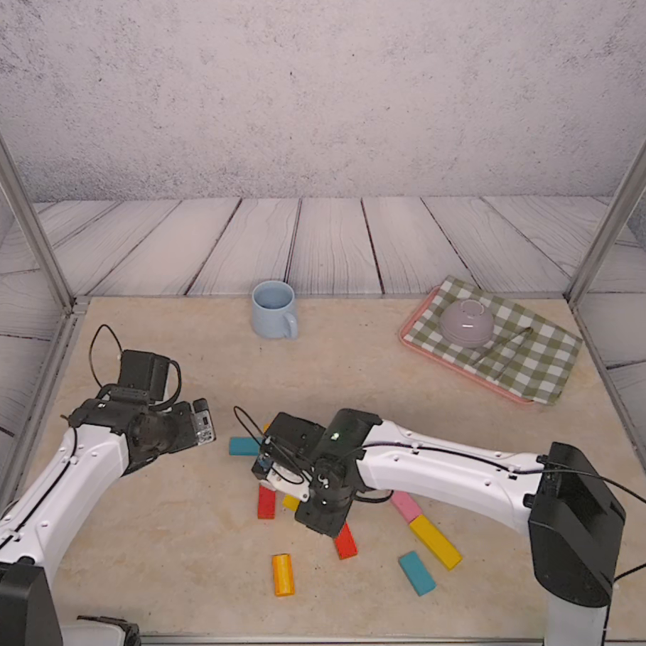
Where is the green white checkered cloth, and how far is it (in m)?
(528, 357), 1.114 m
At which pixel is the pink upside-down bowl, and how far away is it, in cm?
(465, 323), 112.5 cm
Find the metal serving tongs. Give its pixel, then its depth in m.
(524, 332), 1.158 m
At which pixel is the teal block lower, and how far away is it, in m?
(412, 566), 0.848 m
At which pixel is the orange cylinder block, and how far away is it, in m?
(283, 565), 0.842 m
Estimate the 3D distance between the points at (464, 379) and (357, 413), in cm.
54.2
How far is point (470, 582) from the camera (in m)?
0.836
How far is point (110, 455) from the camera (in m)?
0.563
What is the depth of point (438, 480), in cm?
52.7
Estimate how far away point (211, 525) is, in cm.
89.7
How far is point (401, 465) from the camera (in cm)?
54.8
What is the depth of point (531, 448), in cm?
98.7
